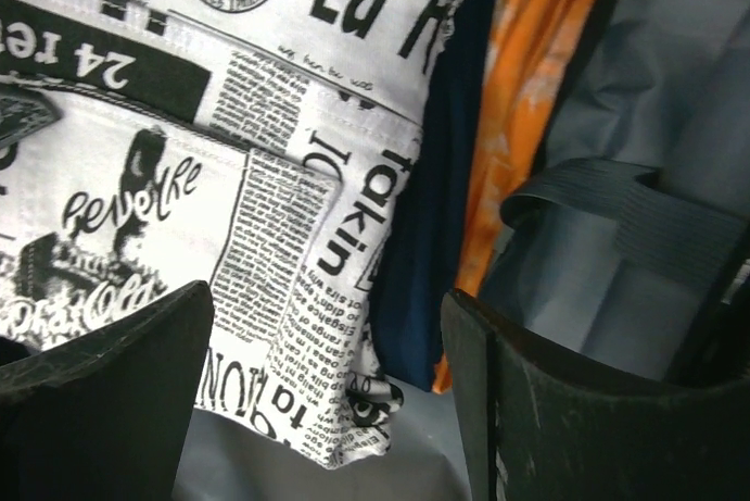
The distance separating the orange cloth at <542, 5> from the fingertips is 14.4 cm.
The newspaper-print cloth at <215, 172> lies roughly 8.2 cm from the fingertips.
For alignment with the navy cloth at <420, 262>, the direction of travel is right.
Along the gripper's pointing direction, the navy cloth at <420, 262> lies ahead of the fingertips by 3.5 cm.
